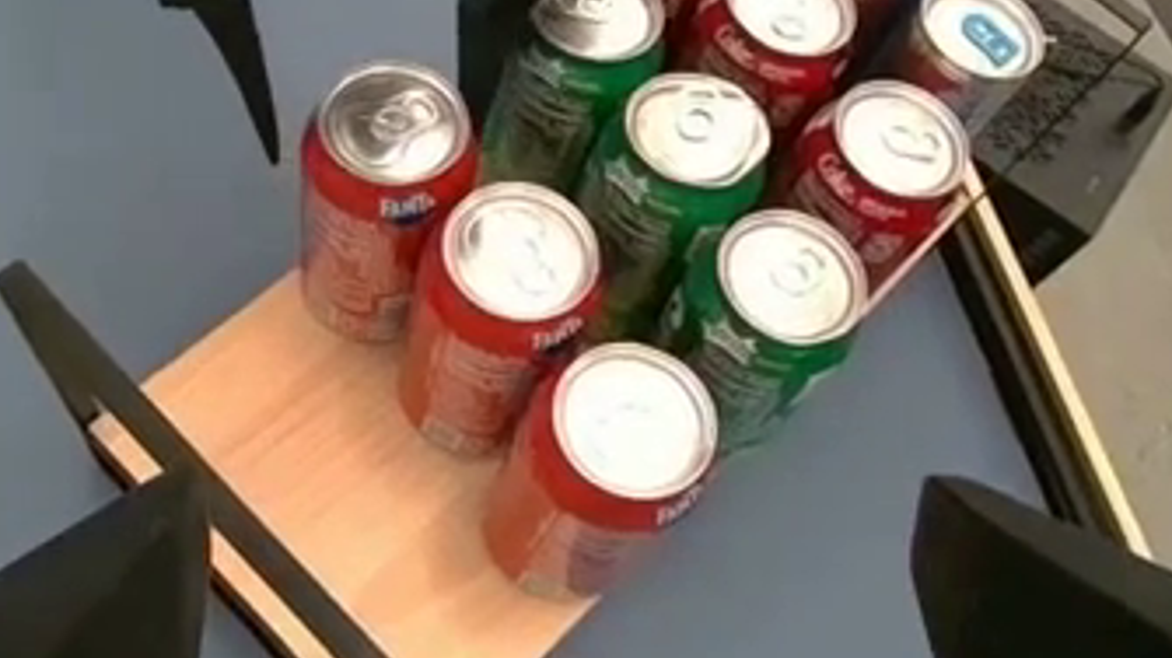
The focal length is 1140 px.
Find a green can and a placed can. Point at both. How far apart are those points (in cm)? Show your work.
Green can: pixel (771, 299), depth ≈ 39.1 cm
Placed can: pixel (676, 169), depth ≈ 41.1 cm
Offset in the image plane ≈ 5.6 cm
Depth offset = 41.1 - 39.1 = 2.0 cm
Straight-line distance = √(offset in the image plane² + depth offset²) = √(5.6² + 2.0²) = 5.9 cm
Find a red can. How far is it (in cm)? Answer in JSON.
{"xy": [390, 152], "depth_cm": 42.0}
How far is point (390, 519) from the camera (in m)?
0.47
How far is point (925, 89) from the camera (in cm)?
45.7
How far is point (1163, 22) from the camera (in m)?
2.09
